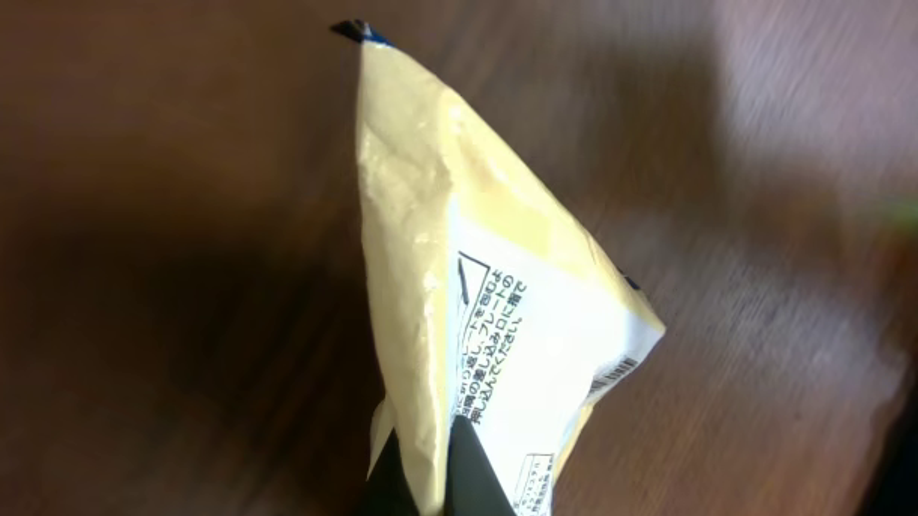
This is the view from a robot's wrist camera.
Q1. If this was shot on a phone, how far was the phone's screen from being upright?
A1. About 70°.

